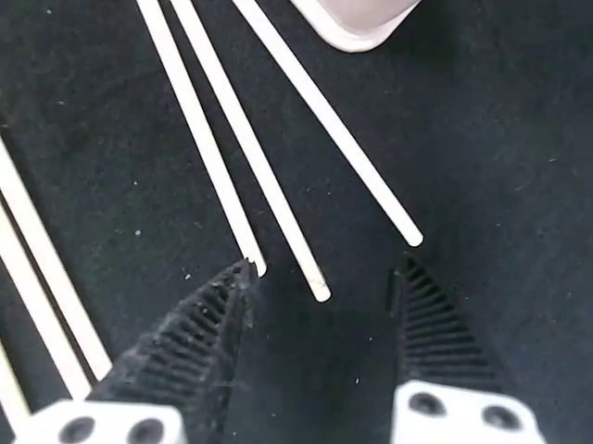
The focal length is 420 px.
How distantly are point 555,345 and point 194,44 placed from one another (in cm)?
19.0

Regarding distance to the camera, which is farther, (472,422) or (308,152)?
(308,152)

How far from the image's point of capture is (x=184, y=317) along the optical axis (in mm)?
101

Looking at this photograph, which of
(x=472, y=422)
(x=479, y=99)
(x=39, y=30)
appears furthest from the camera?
(x=479, y=99)

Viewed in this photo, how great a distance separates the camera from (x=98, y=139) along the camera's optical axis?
5.29 inches

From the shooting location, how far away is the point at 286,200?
15.1 cm

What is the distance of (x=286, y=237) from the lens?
15.1cm

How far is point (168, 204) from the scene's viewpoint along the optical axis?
0.14 metres

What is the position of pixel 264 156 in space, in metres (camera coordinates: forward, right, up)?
(0.147, -0.009, 0.021)

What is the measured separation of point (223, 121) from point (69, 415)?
9.8 centimetres

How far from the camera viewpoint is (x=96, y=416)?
0.07 metres

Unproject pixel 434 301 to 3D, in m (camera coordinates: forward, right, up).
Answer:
(0.107, 0.036, -0.022)

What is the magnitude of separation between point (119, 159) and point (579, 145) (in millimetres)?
180

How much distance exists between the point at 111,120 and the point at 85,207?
0.03 meters

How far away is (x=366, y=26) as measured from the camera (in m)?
0.14

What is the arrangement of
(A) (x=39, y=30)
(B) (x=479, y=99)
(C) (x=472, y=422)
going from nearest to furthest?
(C) (x=472, y=422) < (A) (x=39, y=30) < (B) (x=479, y=99)

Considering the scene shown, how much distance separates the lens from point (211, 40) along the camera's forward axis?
0.460 feet

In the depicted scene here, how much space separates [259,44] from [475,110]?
86 millimetres

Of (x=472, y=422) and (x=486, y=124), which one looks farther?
(x=486, y=124)

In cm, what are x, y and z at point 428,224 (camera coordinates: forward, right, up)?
(16.3, 5.3, -0.3)

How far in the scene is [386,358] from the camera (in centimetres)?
16.6
